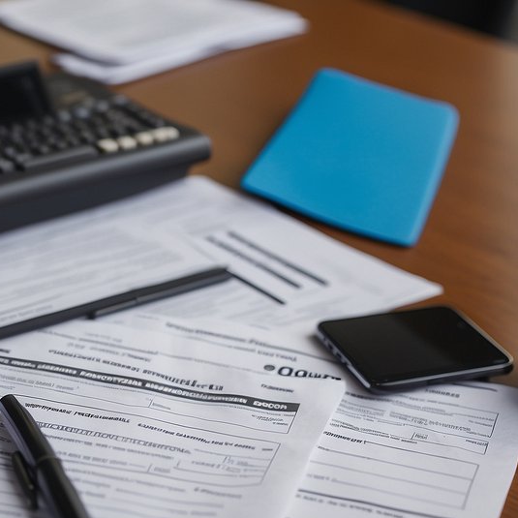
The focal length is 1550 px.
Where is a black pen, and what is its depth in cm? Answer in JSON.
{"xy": [72, 313], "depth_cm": 71.6}
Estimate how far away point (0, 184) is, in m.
0.769
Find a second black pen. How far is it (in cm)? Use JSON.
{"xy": [60, 499], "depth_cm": 59.6}
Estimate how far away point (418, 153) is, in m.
0.862
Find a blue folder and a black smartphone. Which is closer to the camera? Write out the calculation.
Blue folder: at (357, 157), depth ≈ 85.4 cm
Black smartphone: at (413, 348), depth ≈ 69.0 cm
Comparison: 69.0 < 85.4
Closer: black smartphone
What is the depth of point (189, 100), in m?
0.950
